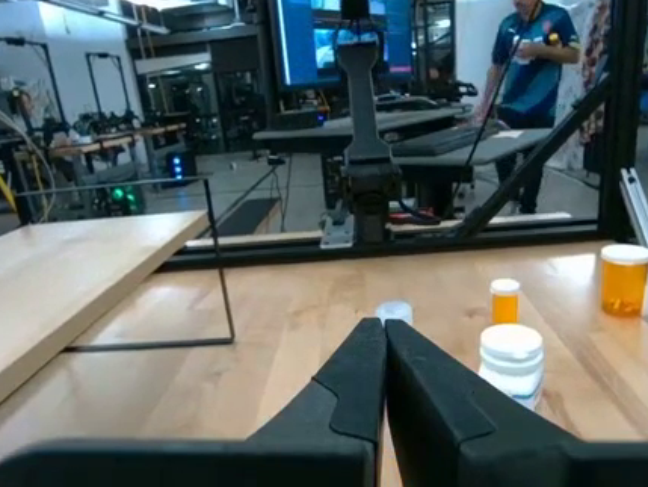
Left of the end effector or right of it, where's the white bottle located at <512, 344>?
Right for the white bottle located at <512, 344>.
How long is a straight line from the fingertips to the orange medicine bottle located at <505, 288>?
It measures 370 mm.
Project the fingertip-to-white bottle located at <512, 344> vector onto the approach axis: how long is it?
179 mm or so.
